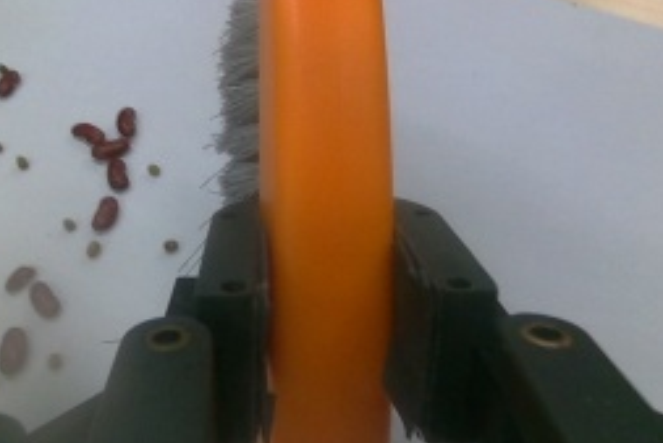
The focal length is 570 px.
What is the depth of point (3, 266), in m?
0.210
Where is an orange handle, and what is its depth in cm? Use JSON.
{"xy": [326, 179], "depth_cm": 8.6}
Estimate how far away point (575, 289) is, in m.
0.202
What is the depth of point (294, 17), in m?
0.087
